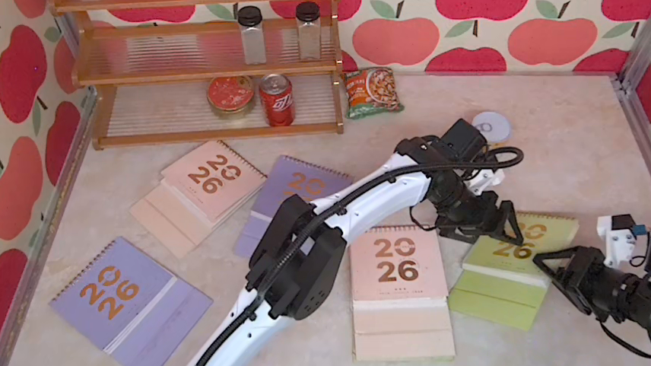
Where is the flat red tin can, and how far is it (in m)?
(227, 97), 1.130 m
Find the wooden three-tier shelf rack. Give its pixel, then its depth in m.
(187, 52), 1.184 m
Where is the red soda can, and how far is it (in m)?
(277, 95), 1.048 m
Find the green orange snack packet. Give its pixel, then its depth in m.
(369, 90), 1.168 m
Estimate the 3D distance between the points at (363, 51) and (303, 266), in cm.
67.3
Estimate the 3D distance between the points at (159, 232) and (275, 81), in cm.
34.4
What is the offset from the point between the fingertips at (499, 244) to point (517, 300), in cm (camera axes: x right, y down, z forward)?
-0.2, 6.3, -9.9
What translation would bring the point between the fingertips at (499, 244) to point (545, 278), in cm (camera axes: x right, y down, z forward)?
3.2, 2.5, -12.0
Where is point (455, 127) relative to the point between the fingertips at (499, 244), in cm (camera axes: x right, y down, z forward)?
-9.2, -19.6, -8.8
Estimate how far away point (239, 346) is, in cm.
65.4
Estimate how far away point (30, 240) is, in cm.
101.5
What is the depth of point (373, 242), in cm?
94.2
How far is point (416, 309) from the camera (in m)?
0.879
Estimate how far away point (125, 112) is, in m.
1.170
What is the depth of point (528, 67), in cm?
124.6
